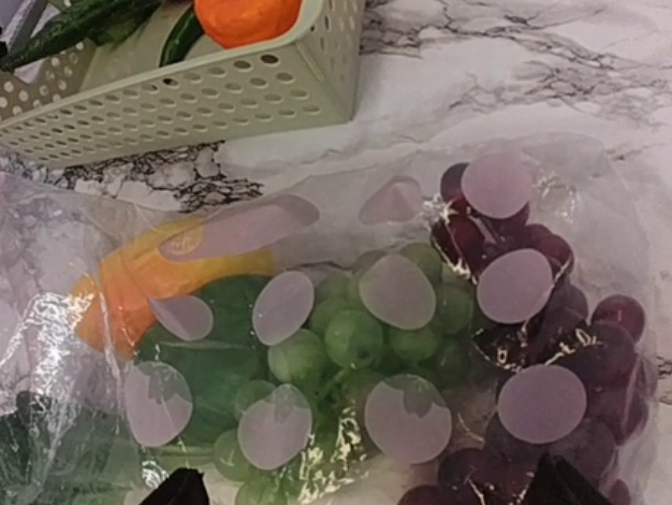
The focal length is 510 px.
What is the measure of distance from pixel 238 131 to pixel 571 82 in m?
0.190

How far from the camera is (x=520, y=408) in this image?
0.131 m

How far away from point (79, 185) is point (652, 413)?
0.396 meters

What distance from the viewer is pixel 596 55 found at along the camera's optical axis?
0.232 m

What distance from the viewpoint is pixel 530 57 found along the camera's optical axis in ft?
0.811

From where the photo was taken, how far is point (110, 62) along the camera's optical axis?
39.4 cm

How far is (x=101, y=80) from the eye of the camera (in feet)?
1.282

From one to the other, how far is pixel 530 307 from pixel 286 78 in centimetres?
15.7

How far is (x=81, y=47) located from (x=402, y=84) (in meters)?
0.310

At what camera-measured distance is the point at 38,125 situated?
293mm

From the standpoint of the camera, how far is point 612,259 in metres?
0.202

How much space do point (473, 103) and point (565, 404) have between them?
174 mm

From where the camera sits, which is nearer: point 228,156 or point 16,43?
point 228,156

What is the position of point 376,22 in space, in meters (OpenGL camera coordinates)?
(0.024, 0.144, -0.295)

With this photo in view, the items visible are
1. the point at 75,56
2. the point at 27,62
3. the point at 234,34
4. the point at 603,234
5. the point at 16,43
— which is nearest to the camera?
the point at 603,234

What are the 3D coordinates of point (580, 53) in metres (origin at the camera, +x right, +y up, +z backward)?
(0.131, 0.107, -0.236)

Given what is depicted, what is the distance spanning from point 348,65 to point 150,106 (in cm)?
11.5

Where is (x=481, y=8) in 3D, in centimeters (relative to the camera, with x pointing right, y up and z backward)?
(8.6, 14.6, -26.9)

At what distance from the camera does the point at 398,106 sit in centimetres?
26.8

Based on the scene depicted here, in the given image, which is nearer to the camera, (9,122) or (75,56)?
(9,122)

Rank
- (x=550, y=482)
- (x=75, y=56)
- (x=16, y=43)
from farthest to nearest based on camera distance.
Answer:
1. (x=75, y=56)
2. (x=16, y=43)
3. (x=550, y=482)

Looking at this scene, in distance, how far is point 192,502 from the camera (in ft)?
0.287

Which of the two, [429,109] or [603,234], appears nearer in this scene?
[603,234]
